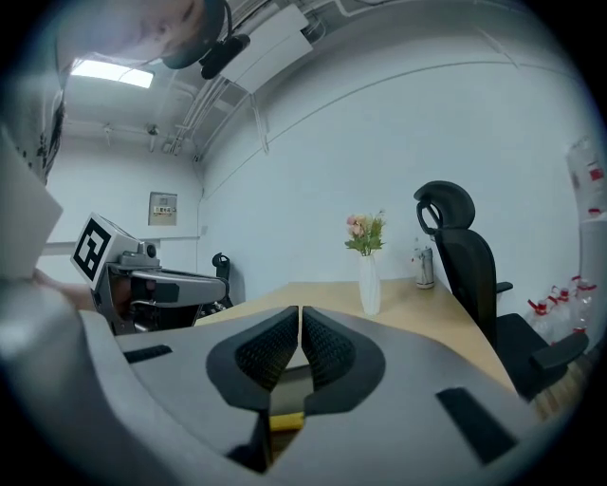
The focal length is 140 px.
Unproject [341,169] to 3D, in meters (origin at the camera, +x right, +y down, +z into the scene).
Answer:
(0.272, -0.466, 0.904)

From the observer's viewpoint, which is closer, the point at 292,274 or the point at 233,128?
the point at 292,274

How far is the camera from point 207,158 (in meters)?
2.17

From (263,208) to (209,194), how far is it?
1466mm

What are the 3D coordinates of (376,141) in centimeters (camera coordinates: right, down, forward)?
(47.6, -61.7, 75.9)

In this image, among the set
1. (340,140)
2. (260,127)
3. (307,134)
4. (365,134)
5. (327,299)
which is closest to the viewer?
(327,299)

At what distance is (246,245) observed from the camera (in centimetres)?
152.5

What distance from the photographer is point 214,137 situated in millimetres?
1869

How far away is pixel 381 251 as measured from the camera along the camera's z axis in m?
0.79

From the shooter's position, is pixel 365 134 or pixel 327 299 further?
pixel 365 134

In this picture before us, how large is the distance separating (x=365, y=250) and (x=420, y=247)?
36.0 cm

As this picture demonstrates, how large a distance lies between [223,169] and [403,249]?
231.6cm

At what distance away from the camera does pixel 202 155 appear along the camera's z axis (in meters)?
2.18

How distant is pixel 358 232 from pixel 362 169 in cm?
59.7

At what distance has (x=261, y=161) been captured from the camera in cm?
136.2

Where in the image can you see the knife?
[284,420]

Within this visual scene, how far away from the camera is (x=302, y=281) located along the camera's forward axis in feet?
3.67

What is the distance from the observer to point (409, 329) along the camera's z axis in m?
0.30
